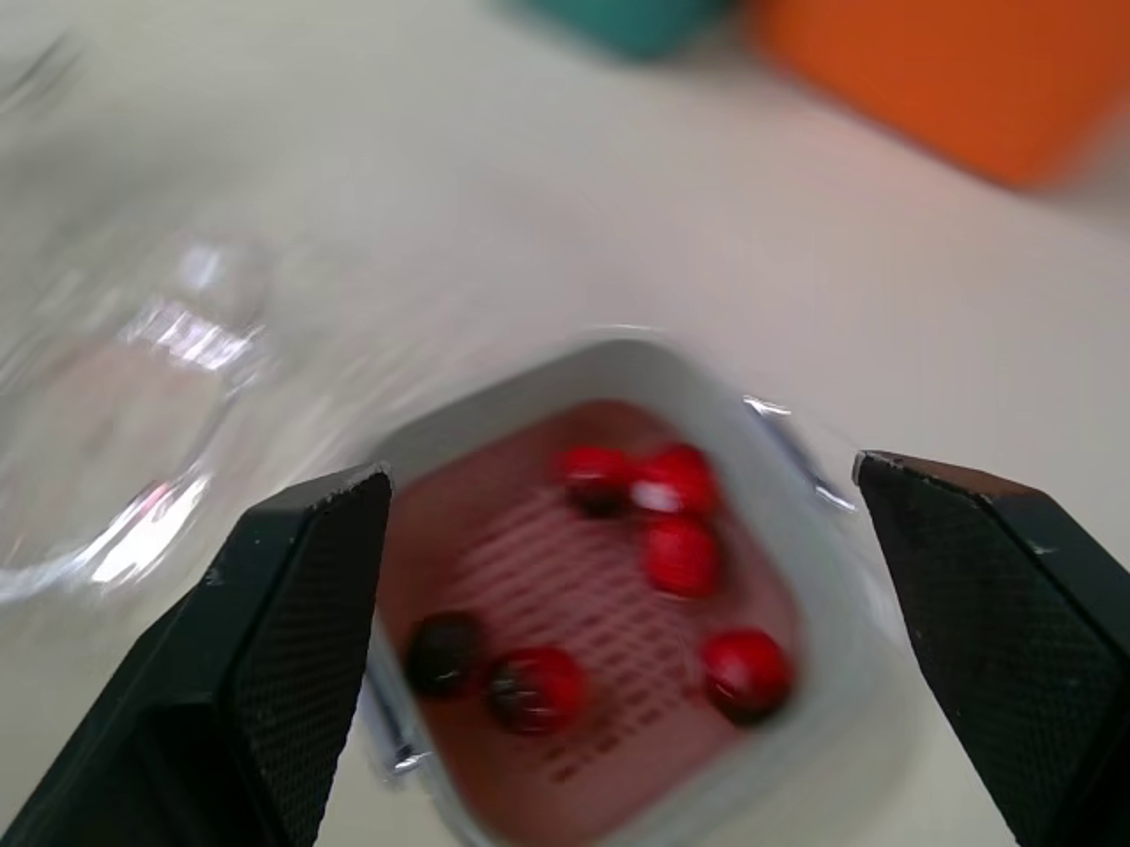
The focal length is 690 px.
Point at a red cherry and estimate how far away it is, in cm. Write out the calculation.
Position in the image: (747, 666)
Edges: (717, 636), (773, 710)
Apparent size = sqrt((773 - 717)**2 + (710 - 636)**2) = 93 px
Physical size ~ 2.8 cm
Depth = focal length * physical size / apparent size = 690 * 2.8 / 93 = 20.8 cm
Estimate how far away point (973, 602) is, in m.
0.073
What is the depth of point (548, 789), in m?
0.217
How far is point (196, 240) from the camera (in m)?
0.342
